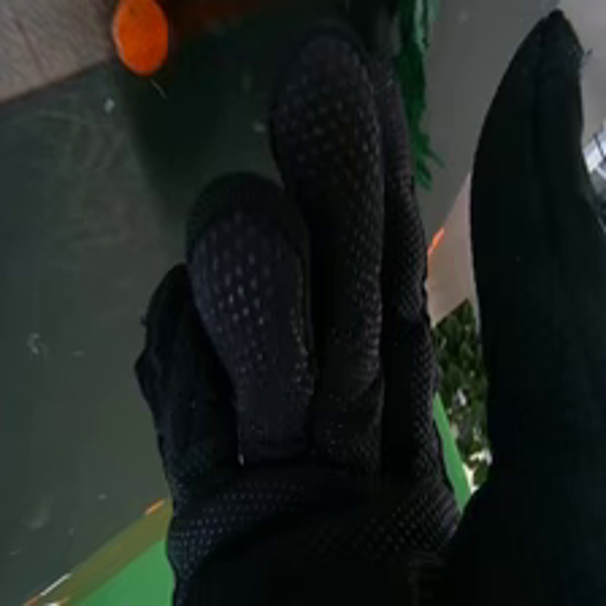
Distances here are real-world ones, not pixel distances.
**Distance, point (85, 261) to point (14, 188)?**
2.5 centimetres.

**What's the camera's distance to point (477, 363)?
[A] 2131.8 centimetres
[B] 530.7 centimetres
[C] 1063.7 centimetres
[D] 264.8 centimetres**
D

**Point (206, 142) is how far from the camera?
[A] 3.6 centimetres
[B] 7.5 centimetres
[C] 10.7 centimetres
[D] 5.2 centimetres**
C

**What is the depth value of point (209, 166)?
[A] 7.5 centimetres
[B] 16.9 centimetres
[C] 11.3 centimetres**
C

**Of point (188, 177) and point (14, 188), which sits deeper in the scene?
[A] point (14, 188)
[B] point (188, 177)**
B

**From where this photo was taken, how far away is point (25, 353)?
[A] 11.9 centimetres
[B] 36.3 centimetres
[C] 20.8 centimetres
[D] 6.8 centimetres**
A

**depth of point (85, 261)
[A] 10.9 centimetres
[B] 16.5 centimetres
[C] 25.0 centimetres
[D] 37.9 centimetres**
A

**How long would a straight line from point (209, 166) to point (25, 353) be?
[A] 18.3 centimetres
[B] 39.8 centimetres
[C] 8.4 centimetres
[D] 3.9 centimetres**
C

